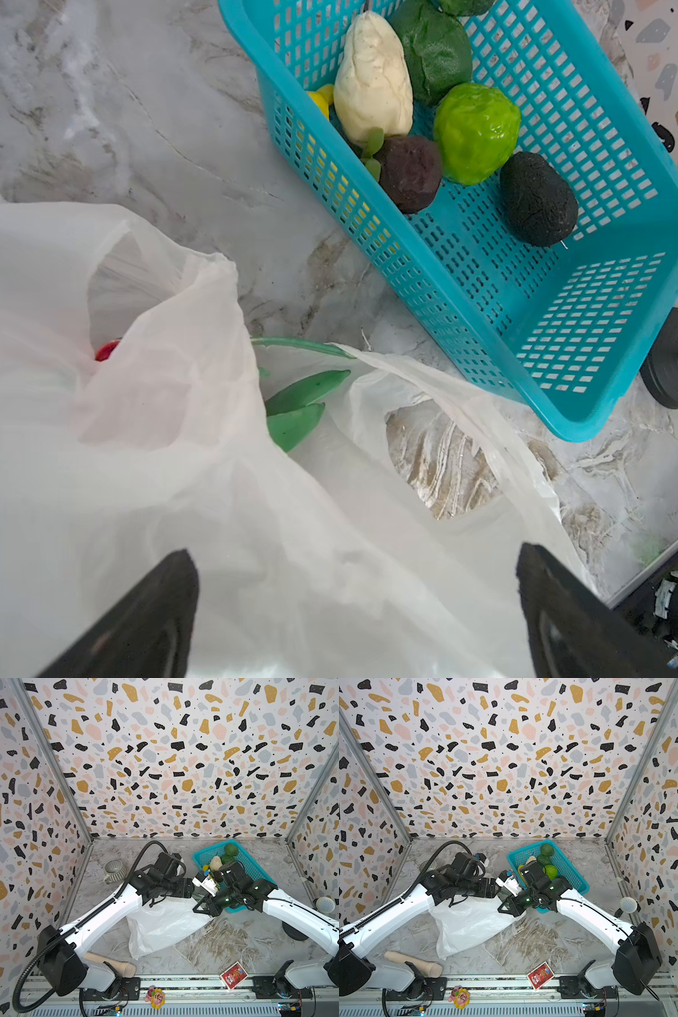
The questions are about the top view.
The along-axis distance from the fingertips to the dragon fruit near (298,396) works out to 162 mm.
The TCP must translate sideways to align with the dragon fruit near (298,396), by 38 mm to the left.
